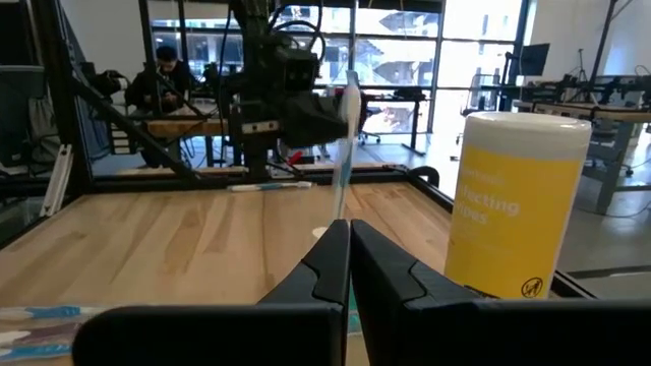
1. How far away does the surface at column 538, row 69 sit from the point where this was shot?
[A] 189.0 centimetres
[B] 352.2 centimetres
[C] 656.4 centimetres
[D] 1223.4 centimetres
B
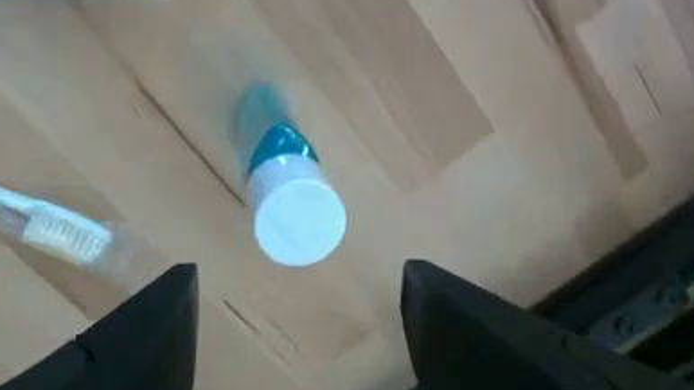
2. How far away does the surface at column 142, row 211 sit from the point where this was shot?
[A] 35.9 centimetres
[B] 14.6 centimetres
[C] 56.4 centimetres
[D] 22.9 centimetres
D
